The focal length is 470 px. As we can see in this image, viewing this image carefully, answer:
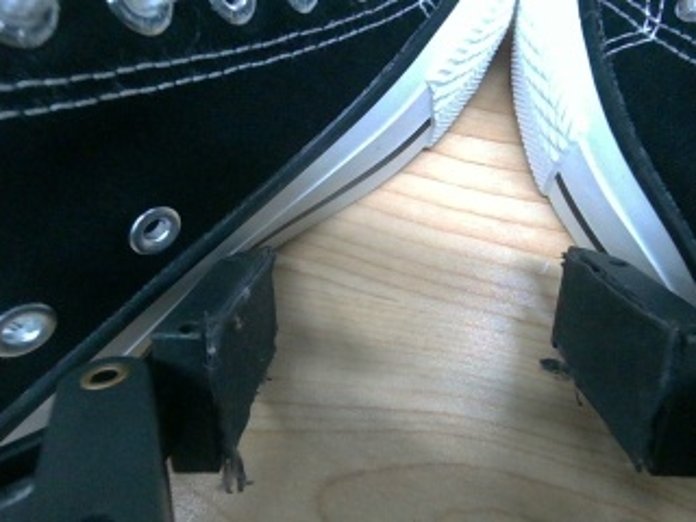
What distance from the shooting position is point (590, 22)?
3.71 inches

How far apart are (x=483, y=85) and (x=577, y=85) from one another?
5.1cm

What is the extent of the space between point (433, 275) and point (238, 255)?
0.055 meters

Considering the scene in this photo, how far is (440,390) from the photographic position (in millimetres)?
124

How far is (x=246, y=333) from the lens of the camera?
3.18 inches

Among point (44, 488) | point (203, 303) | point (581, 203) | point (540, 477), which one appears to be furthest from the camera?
point (540, 477)

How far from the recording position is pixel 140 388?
0.062 m

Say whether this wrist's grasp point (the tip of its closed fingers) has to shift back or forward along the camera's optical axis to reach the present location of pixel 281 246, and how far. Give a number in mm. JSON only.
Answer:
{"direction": "forward", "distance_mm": 22}

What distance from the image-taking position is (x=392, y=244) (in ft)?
0.416

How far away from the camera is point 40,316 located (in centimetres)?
8.4

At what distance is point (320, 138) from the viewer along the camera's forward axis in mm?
108

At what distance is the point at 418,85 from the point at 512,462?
9.7cm

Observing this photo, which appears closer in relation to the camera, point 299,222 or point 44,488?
point 44,488

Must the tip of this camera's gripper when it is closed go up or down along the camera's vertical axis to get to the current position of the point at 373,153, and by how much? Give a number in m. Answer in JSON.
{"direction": "up", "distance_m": 0.033}

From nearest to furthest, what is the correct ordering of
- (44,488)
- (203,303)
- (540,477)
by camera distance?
(44,488)
(203,303)
(540,477)

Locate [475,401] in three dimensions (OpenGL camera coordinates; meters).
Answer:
(0.033, -0.037, -0.122)

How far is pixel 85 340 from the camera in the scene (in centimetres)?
8.0

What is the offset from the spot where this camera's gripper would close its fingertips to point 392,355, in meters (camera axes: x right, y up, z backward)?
(-0.002, -0.019, -0.015)

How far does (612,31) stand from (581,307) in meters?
0.056

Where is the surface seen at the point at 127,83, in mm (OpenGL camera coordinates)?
(-35, 28, -76)

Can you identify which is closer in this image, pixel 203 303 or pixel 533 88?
pixel 203 303

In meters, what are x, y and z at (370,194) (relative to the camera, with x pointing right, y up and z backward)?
(0.006, 0.018, -0.131)

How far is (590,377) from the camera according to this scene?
0.274ft

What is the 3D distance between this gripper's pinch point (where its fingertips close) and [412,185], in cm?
3.1

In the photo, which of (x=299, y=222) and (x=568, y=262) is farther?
(x=299, y=222)

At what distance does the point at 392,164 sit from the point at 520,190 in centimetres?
3.5

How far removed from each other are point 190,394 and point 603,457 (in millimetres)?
103
